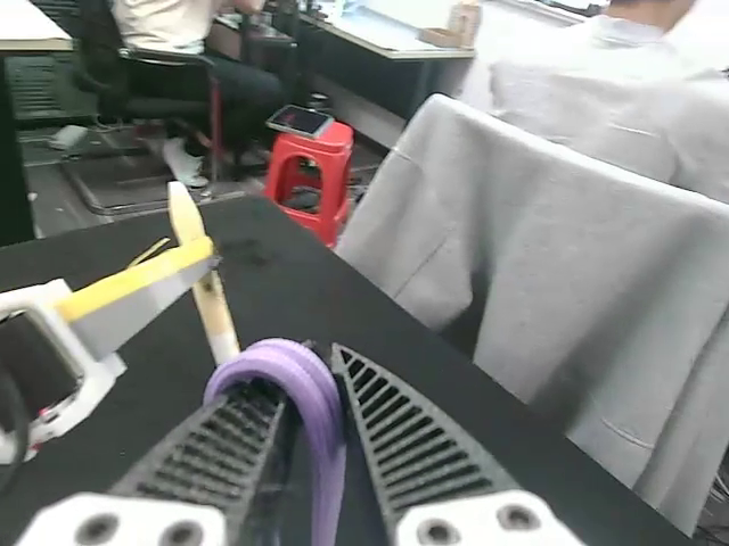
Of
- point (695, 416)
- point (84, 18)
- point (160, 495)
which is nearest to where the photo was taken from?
point (160, 495)

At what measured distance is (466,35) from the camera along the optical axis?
2.483 m

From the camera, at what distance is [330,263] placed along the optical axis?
69.2 cm

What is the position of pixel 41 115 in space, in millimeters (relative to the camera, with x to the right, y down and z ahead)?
(-1492, -711, 2310)

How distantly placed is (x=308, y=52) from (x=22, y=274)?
6.728ft

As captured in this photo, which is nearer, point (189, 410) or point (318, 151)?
point (189, 410)

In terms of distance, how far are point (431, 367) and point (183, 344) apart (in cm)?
26.7

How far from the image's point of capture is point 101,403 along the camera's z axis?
1.532 ft

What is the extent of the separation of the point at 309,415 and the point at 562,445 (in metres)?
0.486

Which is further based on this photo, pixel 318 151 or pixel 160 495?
pixel 318 151

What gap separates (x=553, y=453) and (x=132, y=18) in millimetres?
1833

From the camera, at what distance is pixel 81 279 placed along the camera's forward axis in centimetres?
58.5

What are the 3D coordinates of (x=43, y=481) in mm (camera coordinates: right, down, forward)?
(-260, 165, 404)

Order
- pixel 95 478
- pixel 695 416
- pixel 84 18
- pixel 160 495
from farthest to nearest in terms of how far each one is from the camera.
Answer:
pixel 84 18, pixel 695 416, pixel 95 478, pixel 160 495

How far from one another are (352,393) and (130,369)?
0.456 metres

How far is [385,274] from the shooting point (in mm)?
790

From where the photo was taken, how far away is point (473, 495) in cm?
8.4

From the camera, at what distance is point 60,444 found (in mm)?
430

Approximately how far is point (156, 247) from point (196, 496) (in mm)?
622

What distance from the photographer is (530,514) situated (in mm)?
78

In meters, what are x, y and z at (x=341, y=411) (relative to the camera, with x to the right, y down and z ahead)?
(-0.007, 0.031, 0.117)

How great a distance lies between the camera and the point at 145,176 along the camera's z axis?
218.2 centimetres

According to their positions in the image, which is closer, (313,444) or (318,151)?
(313,444)
